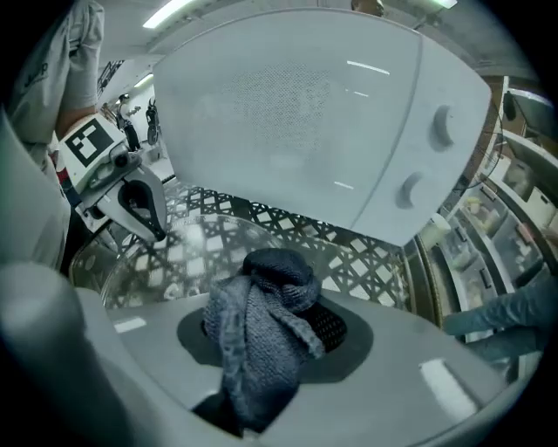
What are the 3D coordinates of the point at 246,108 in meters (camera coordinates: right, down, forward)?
(-0.034, -0.121, 0.113)

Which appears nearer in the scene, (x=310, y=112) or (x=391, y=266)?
(x=310, y=112)

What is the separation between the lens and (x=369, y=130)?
0.292ft

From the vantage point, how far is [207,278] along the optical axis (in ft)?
0.46

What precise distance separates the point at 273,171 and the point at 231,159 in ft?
0.21

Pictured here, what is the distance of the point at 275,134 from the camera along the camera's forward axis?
12.5 centimetres

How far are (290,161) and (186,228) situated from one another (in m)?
0.20

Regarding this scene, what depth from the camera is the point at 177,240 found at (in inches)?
6.95

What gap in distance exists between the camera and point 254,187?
186 mm

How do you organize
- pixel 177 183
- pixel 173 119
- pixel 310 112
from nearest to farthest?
1. pixel 310 112
2. pixel 173 119
3. pixel 177 183

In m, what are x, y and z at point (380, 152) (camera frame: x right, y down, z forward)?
(0.096, -0.065, 0.096)

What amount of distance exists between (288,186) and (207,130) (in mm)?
136

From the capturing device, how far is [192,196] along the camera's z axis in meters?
0.26

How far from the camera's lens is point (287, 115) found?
0.352 feet

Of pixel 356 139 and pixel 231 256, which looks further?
pixel 231 256

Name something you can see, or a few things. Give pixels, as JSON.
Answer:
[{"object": "bunched dark cloth", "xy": [257, 341]}]

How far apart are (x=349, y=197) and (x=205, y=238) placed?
206 mm

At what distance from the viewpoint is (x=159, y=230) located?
14.1cm
